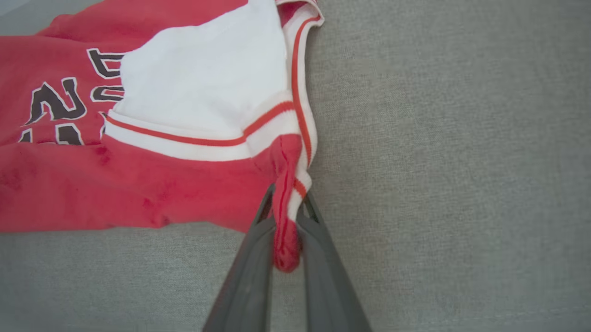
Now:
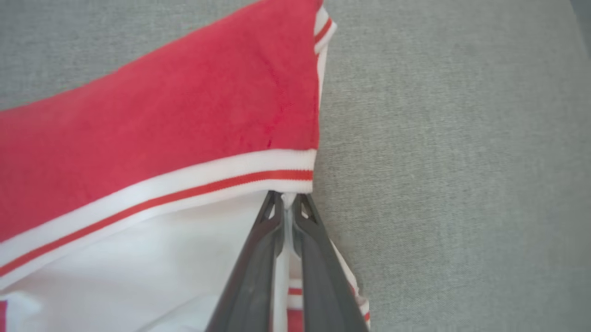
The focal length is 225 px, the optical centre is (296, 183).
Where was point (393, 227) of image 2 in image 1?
[490, 66]
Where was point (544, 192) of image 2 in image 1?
out of view
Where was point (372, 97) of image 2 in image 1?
out of view
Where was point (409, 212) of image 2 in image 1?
[502, 54]
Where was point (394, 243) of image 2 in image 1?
[493, 79]
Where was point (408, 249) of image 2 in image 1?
[509, 83]
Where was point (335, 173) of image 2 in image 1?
[428, 30]
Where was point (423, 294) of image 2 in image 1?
[534, 125]
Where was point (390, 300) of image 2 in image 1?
[501, 131]
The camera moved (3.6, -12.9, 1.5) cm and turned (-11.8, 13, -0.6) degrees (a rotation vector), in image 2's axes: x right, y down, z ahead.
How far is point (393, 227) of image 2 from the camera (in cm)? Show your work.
In image 1: (490, 66)
Lens distortion: too large to triangulate
Estimated depth ≈ 12.9 cm
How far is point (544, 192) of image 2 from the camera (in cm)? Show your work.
In image 1: out of view, so can't triangulate
Estimated depth ≈ 13.6 cm
